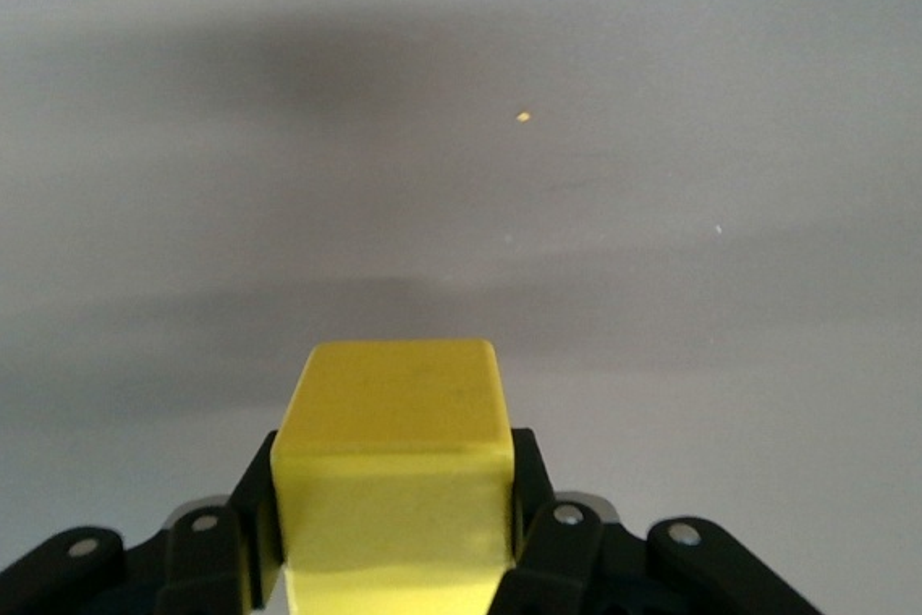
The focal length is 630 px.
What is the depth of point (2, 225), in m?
0.227
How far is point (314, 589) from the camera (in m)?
0.134
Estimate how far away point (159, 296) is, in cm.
23.8
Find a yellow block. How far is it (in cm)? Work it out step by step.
Pixel: (393, 447)
Opposite edges: (274, 478), (511, 478)
Apparent size = 511 - 274 = 237 px
Actual size ~ 4.8 cm
Depth = focal length * actual size / apparent size = 630 * 4.8 / 237 = 12.8 cm
